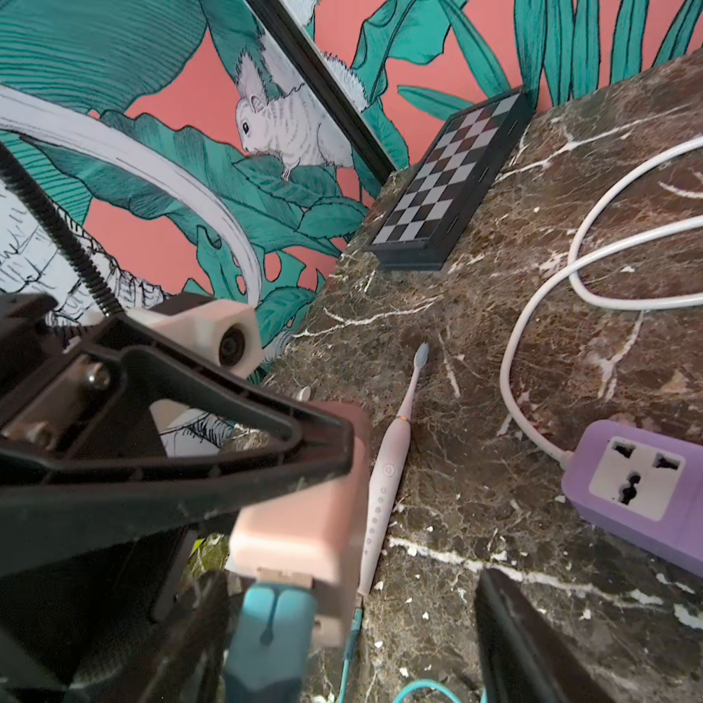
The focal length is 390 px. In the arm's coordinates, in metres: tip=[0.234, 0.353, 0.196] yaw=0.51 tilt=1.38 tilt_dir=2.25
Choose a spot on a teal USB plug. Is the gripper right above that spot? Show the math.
Teal USB plug: pixel (272, 613)
Spot straight below the gripper: (350, 586)
Error right in the picture ≈ -0.004 m
Error up in the picture ≈ -0.010 m
Picture right, in the arm's axes = (cos(yaw), sin(yaw)) = (cos(0.51), sin(0.51)) = (0.873, 0.488)
Picture up, in the arm's axes = (-sin(yaw), cos(yaw)) = (-0.488, 0.873)
Move = error right * picture right + error up * picture up = -0.004 * (0.873, 0.488) + (-0.010) * (-0.488, 0.873) = (0.001, -0.011) m
Target = tip + move = (0.234, 0.353) + (0.001, -0.011) = (0.235, 0.342) m
Distance to move = sqrt(0.001^2 + (-0.011)^2) = 0.011 m
Lined up (within 0.02 m)? 0.011 < 0.02, so yes
